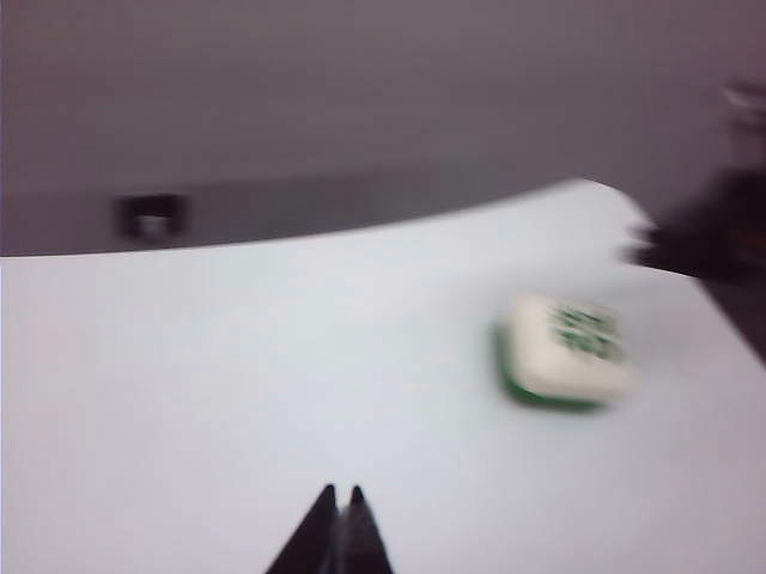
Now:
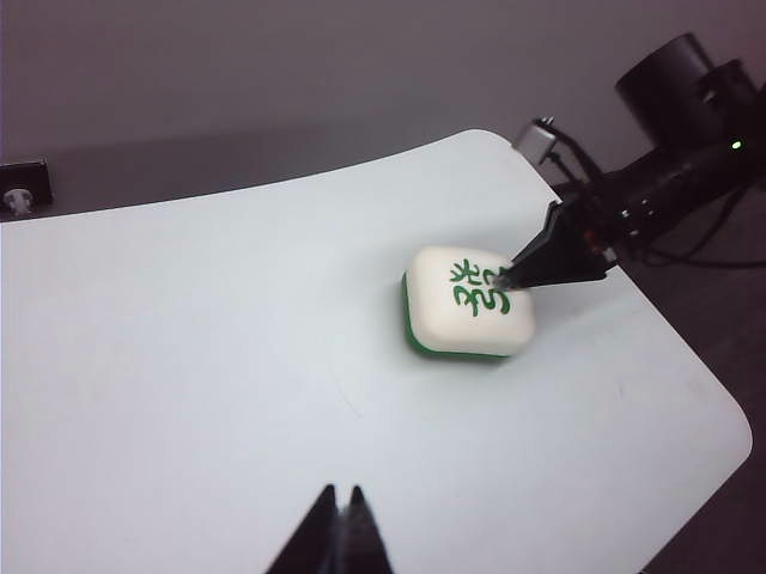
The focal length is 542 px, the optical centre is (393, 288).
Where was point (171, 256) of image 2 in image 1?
[281, 288]
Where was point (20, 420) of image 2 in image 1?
[143, 432]
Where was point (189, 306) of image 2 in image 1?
[295, 337]
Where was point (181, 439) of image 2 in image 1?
[282, 464]
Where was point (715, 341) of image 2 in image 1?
out of view
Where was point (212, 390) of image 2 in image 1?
[312, 419]
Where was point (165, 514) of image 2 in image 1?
[265, 537]
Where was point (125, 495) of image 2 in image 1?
[230, 514]
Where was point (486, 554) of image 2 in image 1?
out of view
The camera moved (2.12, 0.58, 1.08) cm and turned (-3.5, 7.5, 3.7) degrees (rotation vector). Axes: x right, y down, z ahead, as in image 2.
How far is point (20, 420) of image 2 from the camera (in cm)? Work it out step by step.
Match in image 1: (143, 432)
Lens distortion: small
Corrected for the turn = (143, 432) rotated by (3.5, -7.5, -3.7) degrees = (65, 425)
Shift in x = 65 − 20 = 45 px
Pixels from centre = 65 − 393 = -328 px
Depth = (focal length × move right − pixels from centre × move ahead) / shift = (542 × 2.12 − (-328) × 1.08) / 45 = (1149.04 − (-354.24)) / 45 = 1503.28 / 45 = 33.4 cm
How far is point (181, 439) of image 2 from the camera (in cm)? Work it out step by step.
Match in image 1: (282, 464)
Lens distortion: small
Corrected for the turn = (282, 464) rotated by (3.5, -7.5, -3.7) degrees = (219, 443)
Shift in x = 219 − 181 = 38 px
Pixels from centre = 219 − 393 = -174 px
Depth = (focal length × move right − pixels from centre × move ahead) / shift = (542 × 2.12 − (-174) × 1.08) / 38 = (1149.04 − (-187.92)) / 38 = 1336.96 / 38 = 35.2 cm
